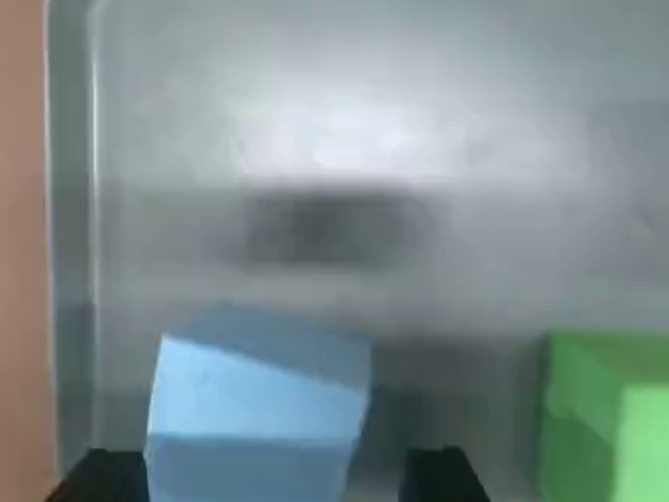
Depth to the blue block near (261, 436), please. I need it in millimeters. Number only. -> 157
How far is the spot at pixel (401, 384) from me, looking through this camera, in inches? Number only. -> 8.8
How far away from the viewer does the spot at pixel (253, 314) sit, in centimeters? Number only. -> 21.3
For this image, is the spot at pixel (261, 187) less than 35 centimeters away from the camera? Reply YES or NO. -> YES
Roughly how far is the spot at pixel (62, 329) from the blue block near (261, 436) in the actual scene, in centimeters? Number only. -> 10.7
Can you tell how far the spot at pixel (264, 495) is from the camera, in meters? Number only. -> 0.159
